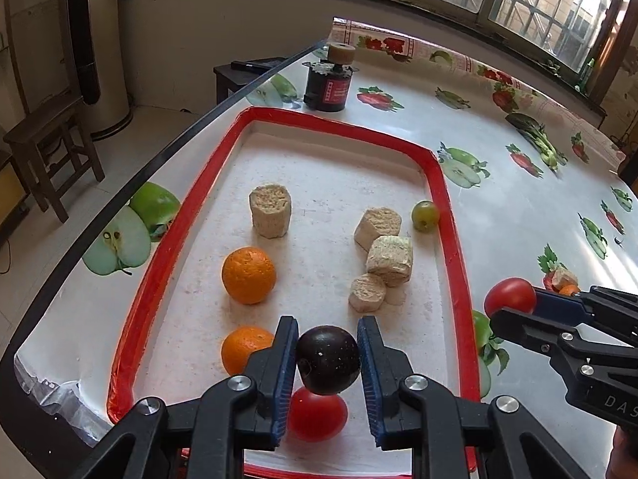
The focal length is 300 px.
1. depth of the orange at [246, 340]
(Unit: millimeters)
148
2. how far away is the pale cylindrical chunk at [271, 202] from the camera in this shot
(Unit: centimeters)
20.6
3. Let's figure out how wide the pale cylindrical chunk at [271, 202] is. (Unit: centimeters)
2.8
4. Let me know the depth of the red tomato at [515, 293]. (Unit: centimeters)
15.4
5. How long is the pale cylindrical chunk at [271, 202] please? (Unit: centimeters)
3.9
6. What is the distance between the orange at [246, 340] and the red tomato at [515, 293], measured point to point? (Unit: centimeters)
15.4
